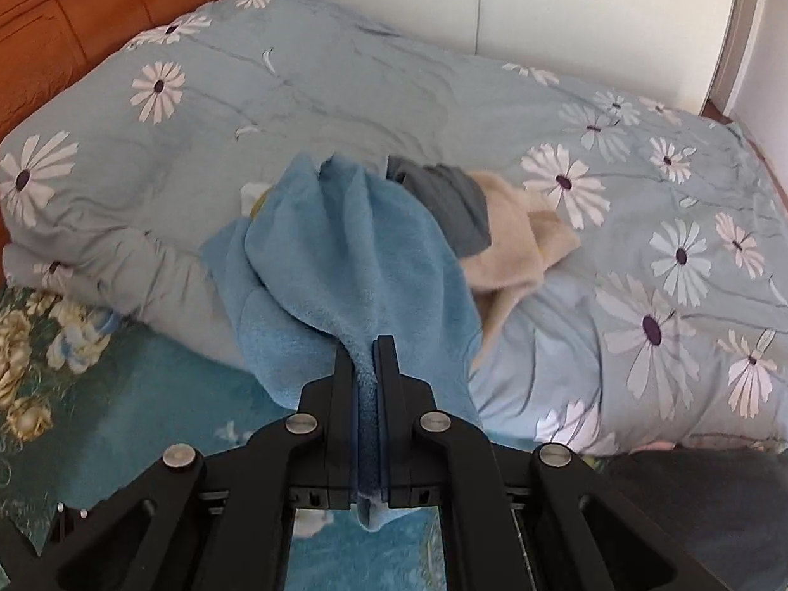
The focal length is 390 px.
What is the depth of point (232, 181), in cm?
73.9
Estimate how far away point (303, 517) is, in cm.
37.1
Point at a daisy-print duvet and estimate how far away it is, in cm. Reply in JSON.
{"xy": [637, 332], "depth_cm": 42.2}
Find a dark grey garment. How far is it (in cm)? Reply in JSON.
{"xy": [443, 190], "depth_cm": 44.8}
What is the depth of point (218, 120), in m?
0.789
